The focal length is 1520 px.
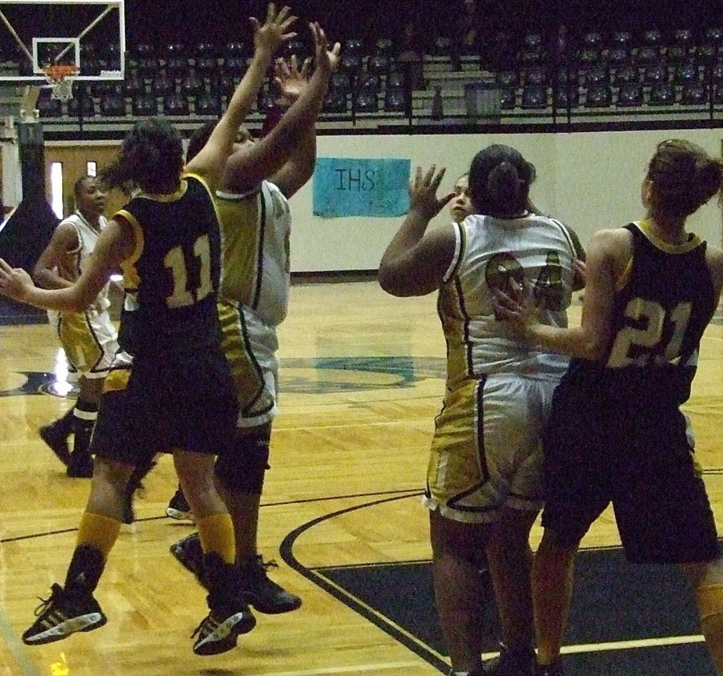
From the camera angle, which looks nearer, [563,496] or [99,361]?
[563,496]

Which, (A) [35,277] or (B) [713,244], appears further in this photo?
(B) [713,244]

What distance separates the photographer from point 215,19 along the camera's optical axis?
93.2 feet

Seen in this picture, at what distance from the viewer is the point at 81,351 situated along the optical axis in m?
8.11

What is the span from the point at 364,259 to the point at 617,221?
4.42 meters

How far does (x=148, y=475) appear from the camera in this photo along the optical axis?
8173 millimetres

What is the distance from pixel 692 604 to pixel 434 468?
5.36ft

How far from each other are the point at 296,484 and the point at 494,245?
12.8ft

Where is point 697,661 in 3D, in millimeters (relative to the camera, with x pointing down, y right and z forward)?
(998, 1037, 4716)

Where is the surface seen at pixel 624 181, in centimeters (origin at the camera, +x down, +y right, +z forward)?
(-266, 448, 2600)

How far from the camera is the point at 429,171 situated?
164 inches

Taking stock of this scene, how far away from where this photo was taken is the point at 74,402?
36.1 feet

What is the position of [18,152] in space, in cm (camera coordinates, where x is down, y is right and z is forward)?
(-284, -526, 2327)

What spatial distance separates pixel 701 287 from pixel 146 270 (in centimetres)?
165

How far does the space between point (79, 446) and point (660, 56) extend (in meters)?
20.0

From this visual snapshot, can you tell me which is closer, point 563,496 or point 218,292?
point 563,496

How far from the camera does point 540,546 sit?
419 centimetres

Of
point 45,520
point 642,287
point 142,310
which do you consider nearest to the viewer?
point 642,287

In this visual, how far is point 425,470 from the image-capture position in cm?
831

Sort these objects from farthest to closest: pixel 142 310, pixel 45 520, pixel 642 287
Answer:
1. pixel 45 520
2. pixel 142 310
3. pixel 642 287

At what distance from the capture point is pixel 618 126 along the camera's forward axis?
2585 centimetres

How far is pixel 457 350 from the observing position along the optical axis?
169 inches

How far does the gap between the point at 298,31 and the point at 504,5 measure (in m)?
3.88
